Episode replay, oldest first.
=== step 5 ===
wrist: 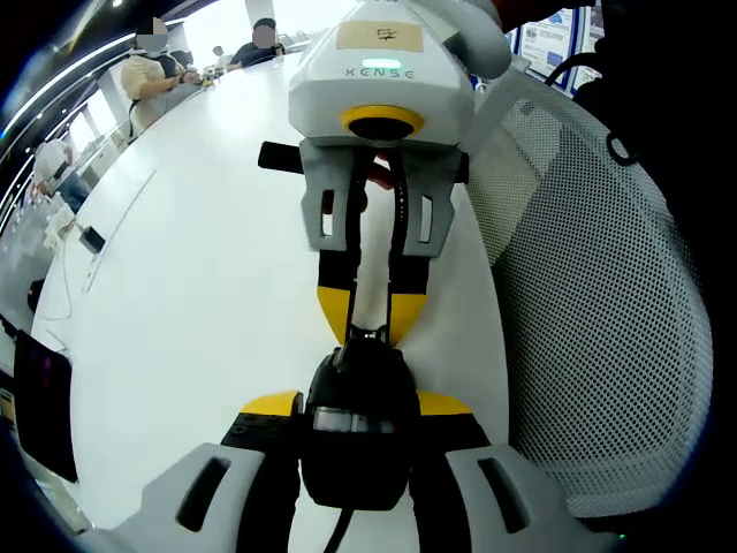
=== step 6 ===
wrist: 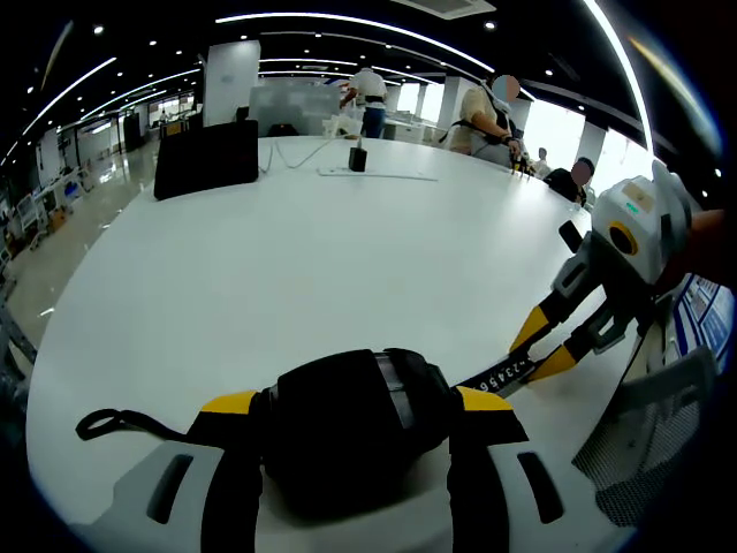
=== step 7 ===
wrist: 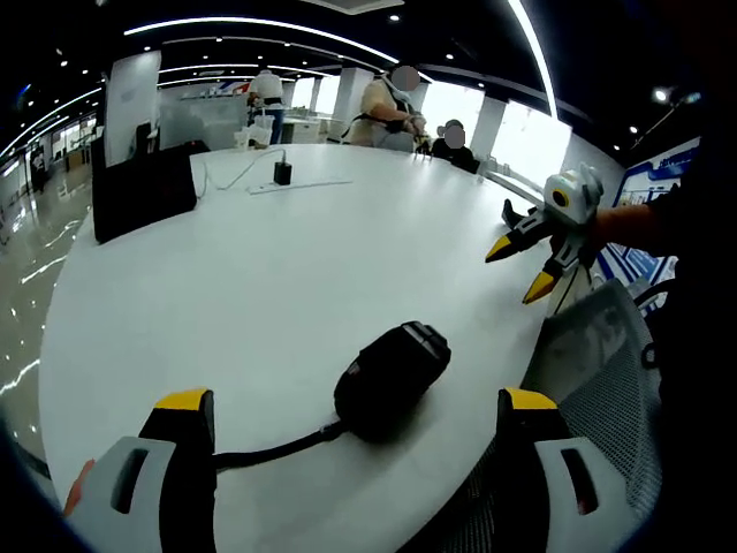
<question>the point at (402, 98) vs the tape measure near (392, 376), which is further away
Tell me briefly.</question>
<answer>Farther: the point at (402, 98)</answer>
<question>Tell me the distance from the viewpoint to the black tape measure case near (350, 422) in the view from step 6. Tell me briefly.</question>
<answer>Its depth is about 6.5 cm.</answer>
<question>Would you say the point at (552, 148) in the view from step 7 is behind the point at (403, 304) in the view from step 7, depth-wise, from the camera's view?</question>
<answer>Yes</answer>
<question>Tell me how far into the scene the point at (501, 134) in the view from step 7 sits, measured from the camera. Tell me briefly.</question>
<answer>It's 396.3 cm away.</answer>
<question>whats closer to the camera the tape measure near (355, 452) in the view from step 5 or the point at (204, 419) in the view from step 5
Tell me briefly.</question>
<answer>Closer: the tape measure near (355, 452) in the view from step 5</answer>
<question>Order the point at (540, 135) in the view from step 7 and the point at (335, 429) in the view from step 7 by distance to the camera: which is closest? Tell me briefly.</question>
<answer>The point at (335, 429) in the view from step 7 sits closer.</answer>
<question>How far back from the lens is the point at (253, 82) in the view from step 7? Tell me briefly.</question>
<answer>185.3 cm, roughly.</answer>
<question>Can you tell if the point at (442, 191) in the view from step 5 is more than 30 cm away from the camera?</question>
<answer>No</answer>
